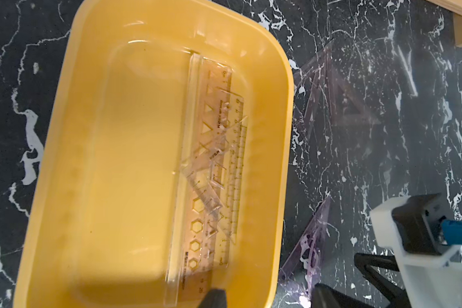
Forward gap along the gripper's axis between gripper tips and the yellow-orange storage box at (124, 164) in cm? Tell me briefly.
13.8 cm or so.
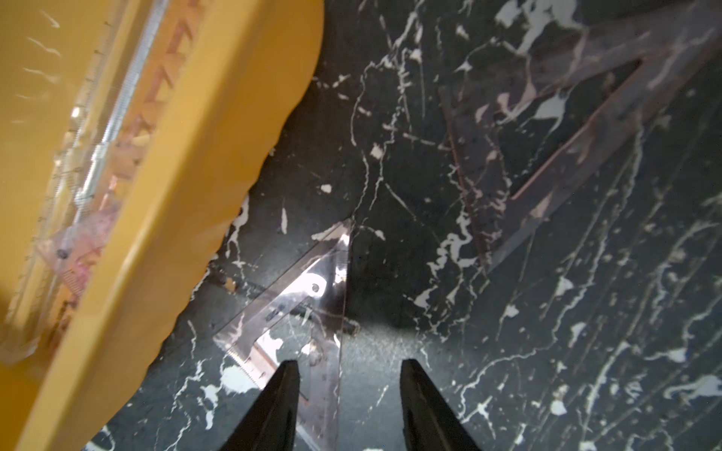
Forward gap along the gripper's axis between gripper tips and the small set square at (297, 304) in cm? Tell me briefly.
2.8 cm or so.
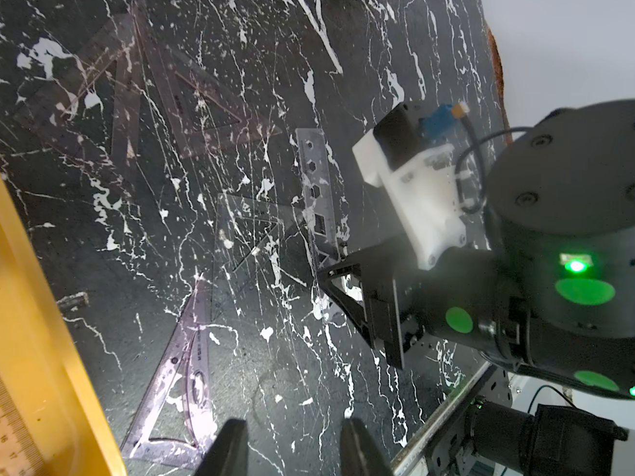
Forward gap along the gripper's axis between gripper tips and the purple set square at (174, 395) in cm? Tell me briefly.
9.1 cm or so.
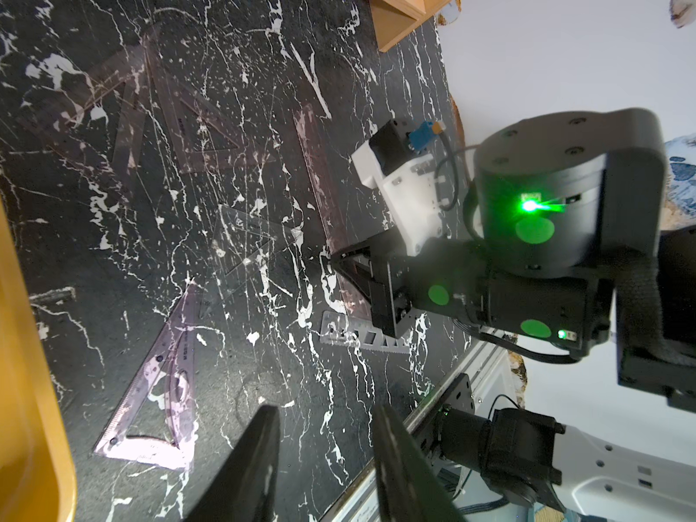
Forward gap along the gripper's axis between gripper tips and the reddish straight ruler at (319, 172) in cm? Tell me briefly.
26.0 cm or so.
